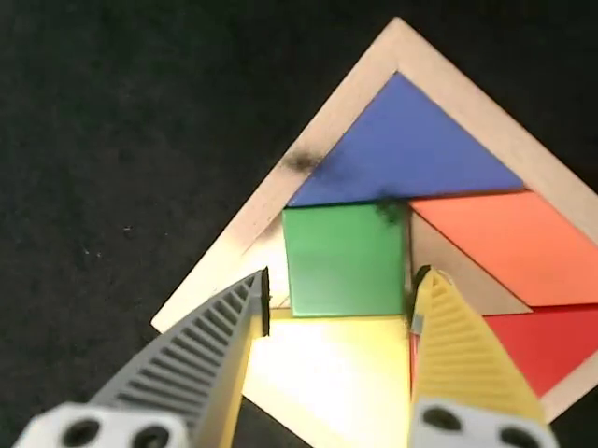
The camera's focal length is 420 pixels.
the spot at column 45, row 292 depth ... 0.15m
distance camera to the spot at column 571, row 170 ... 0.12m
camera-to-spot at column 271, row 295 distance ... 0.14m
farther object (the spot at column 112, row 276 | the spot at column 439, row 283) ... the spot at column 112, row 276
the spot at column 433, row 337 observed depth ... 0.10m
estimated depth of the spot at column 430, row 17 ... 0.11m
Euclidean distance the spot at column 430, row 17 to the spot at column 571, row 170 ... 0.06m
